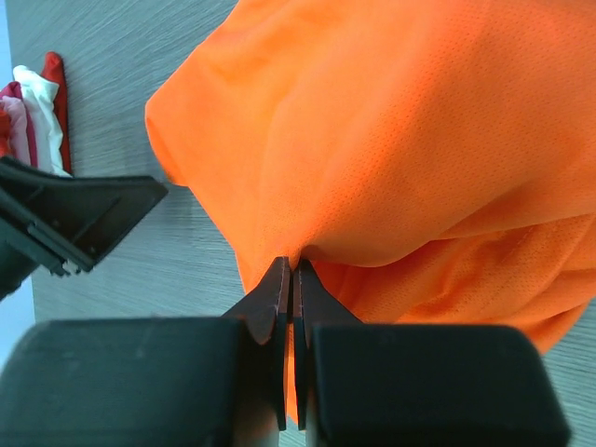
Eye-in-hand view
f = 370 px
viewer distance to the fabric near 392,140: 121 mm.
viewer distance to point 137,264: 397 mm.
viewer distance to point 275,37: 212 mm.
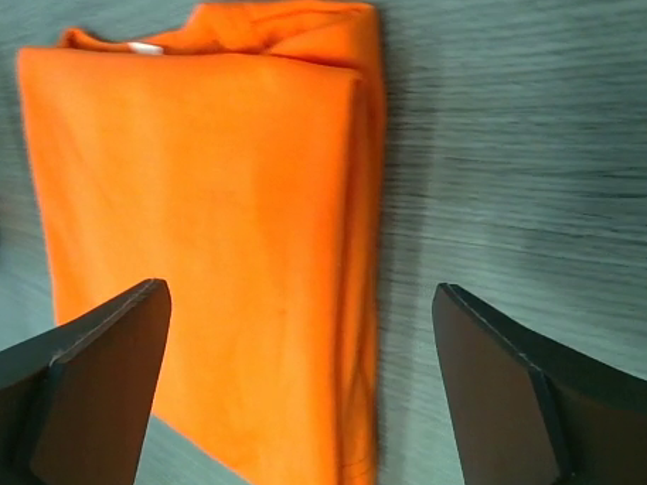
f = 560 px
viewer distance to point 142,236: 264 mm.
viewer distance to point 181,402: 278 mm.
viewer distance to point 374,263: 191 mm.
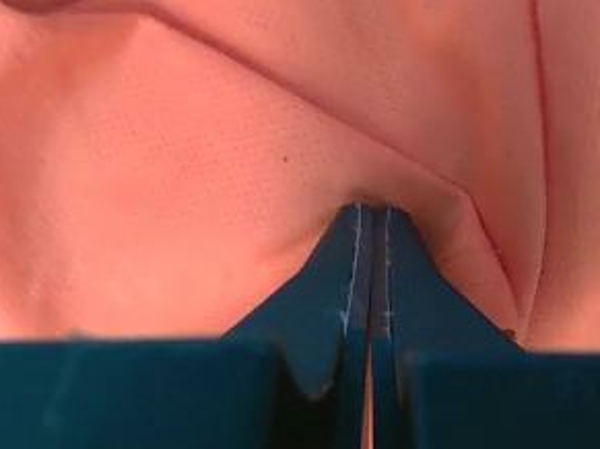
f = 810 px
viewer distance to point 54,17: 142 mm.
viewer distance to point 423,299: 98 mm.
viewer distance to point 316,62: 132 mm.
